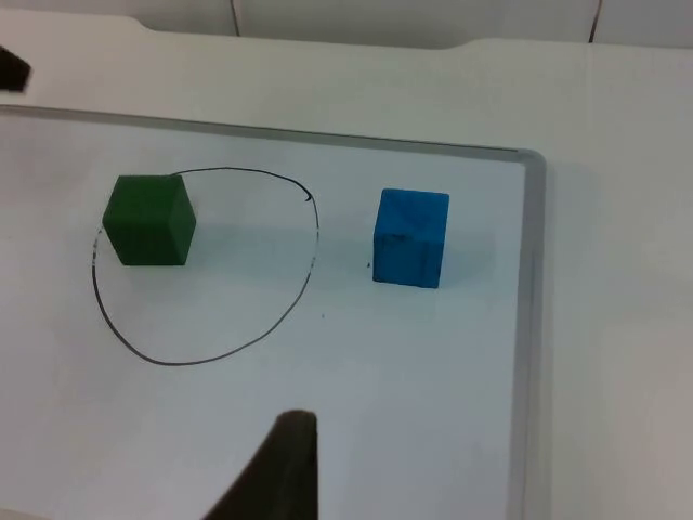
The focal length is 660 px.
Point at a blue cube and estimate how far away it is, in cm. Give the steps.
Location: (410, 237)
Edges: (404, 284), (414, 191)
Size in the image = √((414 − 404)² + (284 − 191)²) = 94 px
Actual size ≈ 6.7 cm
Depth = focal length × actual size ÷ size in the image = 660 × 6.7 ÷ 94 = 47.0 cm
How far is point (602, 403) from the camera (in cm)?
41.4
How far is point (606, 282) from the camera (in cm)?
47.8
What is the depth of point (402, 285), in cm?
48.0
